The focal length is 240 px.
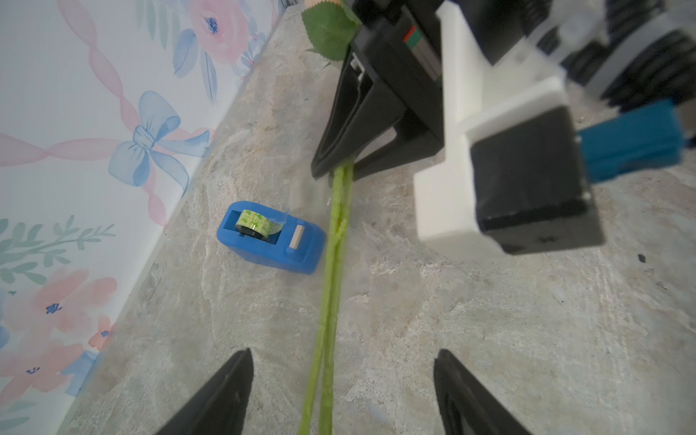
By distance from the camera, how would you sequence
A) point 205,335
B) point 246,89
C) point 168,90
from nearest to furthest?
point 205,335 → point 168,90 → point 246,89

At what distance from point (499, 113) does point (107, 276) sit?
0.48 meters

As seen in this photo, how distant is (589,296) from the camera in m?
0.20

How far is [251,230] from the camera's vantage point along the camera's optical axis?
0.26 metres

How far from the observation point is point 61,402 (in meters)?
0.31

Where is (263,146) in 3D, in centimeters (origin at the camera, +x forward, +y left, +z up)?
(39.6, 13.0, 11.3)

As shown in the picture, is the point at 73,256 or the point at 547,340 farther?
the point at 73,256

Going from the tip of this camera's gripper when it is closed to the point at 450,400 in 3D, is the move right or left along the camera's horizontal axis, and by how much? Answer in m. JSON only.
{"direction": "right", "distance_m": 0.035}

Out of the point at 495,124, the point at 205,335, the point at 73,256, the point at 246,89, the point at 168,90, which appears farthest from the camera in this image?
the point at 246,89

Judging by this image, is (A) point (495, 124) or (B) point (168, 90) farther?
(B) point (168, 90)

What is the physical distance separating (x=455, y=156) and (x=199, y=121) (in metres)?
0.51

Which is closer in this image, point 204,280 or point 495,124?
point 495,124

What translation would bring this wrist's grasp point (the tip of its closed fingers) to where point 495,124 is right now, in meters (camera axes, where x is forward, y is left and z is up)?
(-0.027, -0.043, 0.076)

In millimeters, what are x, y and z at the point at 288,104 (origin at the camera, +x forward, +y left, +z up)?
(423, 95, 190)

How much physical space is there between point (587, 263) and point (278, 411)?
0.30 m

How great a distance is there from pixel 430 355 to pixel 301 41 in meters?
0.56

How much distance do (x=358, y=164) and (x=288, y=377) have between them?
0.675 ft

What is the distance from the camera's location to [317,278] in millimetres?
273

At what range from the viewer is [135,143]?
1.197ft

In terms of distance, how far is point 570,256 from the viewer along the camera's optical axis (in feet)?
0.69

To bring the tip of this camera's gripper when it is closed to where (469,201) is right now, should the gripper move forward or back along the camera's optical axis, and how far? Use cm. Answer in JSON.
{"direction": "back", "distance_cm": 2.9}

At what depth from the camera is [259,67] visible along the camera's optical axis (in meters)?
0.50

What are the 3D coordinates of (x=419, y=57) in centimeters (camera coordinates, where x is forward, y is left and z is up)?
(11.4, -3.6, 7.2)

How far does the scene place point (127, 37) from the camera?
34.6 cm

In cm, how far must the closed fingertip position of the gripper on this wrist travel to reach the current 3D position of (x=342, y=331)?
15.7

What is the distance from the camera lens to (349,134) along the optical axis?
139mm

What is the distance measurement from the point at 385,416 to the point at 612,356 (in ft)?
0.58
